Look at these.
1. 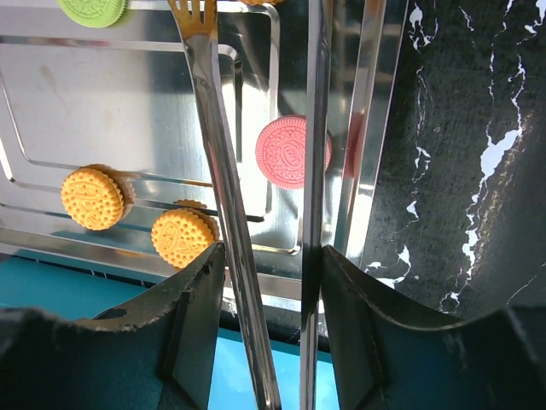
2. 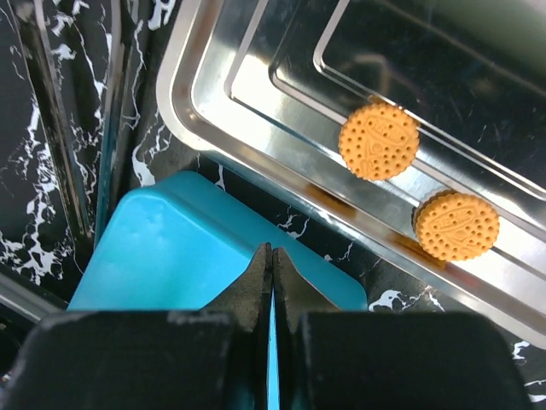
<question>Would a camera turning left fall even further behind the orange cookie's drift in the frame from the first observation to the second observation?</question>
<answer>yes</answer>
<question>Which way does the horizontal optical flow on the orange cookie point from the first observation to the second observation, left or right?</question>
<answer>right</answer>
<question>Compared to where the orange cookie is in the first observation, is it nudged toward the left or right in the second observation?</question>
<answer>right</answer>
